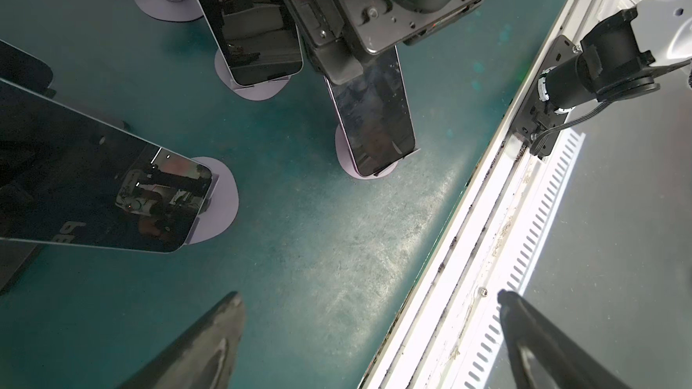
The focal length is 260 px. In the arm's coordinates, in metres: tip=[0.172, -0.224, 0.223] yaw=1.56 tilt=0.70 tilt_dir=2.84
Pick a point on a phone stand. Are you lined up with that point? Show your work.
Phone stand: at (215, 219)
Where the gripper would land if it went straight down: (323, 247)
Offset right in the picture ~ -0.113 m
Offset up in the picture ~ 0.030 m
Picture right, in the arm's axes = (cos(yaw), sin(yaw)) = (cos(1.56), sin(1.56)) = (0.011, 1.000)
Picture up, in the arm's axes = (-sin(yaw), cos(yaw)) = (-1.000, 0.011)
Move = offset right * picture right + offset up * picture up = -0.113 * (0.011, 1.000) + 0.030 * (-1.000, 0.011) = (-0.031, -0.113) m
Target = tip + move = (0.172, -0.224) + (-0.031, -0.113) = (0.141, -0.337) m
Distance to move = sqrt((-0.031)**2 + (-0.113)**2) = 0.117 m
Lined up (within 0.02 m)? 0.117 >= 0.02, so no
